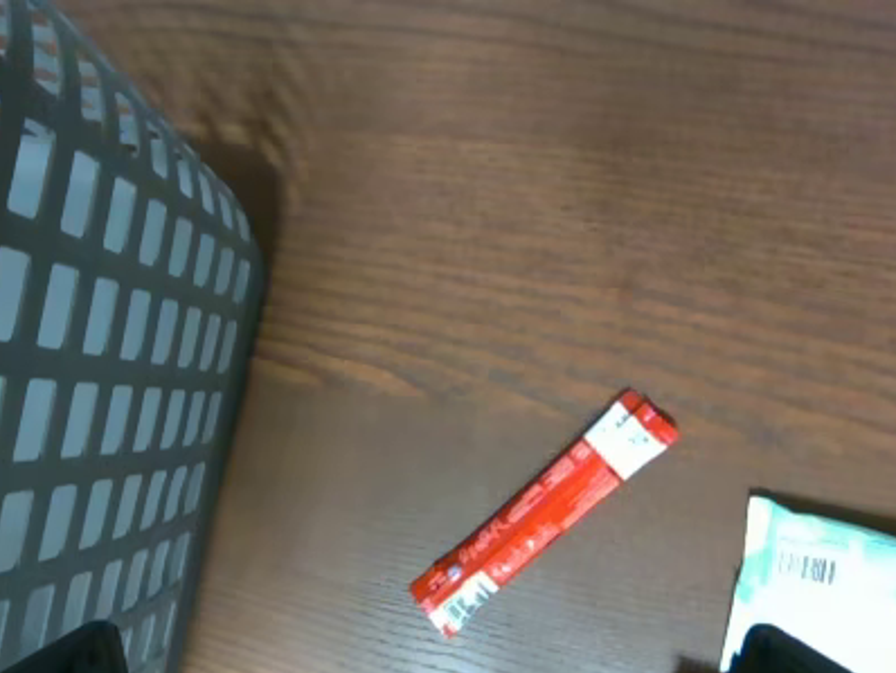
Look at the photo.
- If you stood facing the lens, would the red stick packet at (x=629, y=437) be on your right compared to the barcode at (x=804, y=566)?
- Yes
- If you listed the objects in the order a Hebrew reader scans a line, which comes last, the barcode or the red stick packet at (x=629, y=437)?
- The red stick packet
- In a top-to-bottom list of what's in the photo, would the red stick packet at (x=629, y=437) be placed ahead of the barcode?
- Yes
